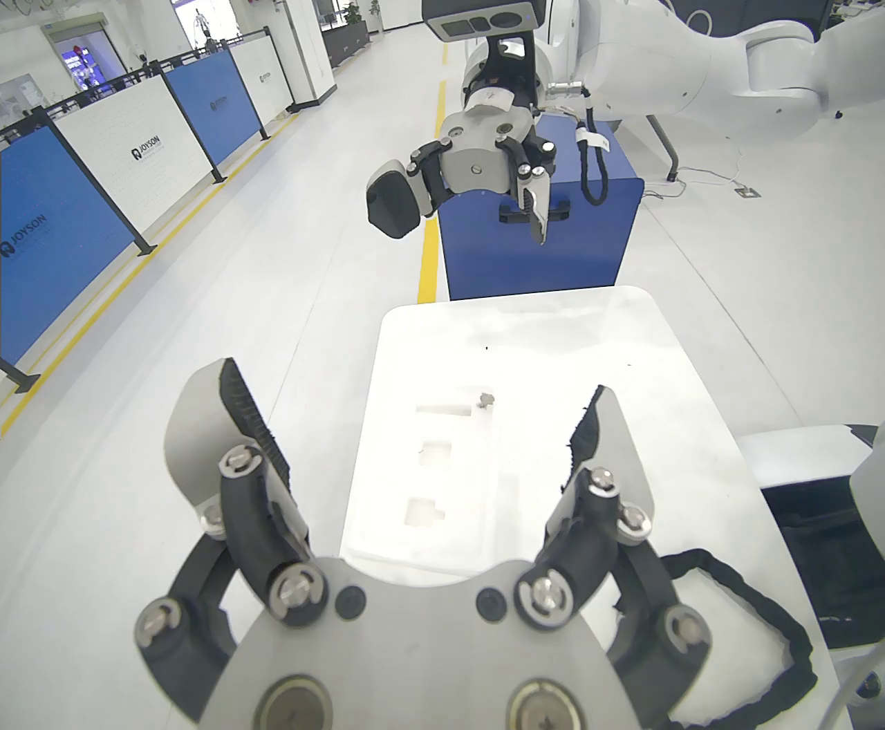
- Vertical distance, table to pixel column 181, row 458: 44cm.
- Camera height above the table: 51cm.
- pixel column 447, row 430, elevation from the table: 3cm.
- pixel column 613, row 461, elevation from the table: 42cm.
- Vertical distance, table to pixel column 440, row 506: 3cm.
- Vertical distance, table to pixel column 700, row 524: 0cm.
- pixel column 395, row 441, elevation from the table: 3cm.
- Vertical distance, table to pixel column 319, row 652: 44cm.
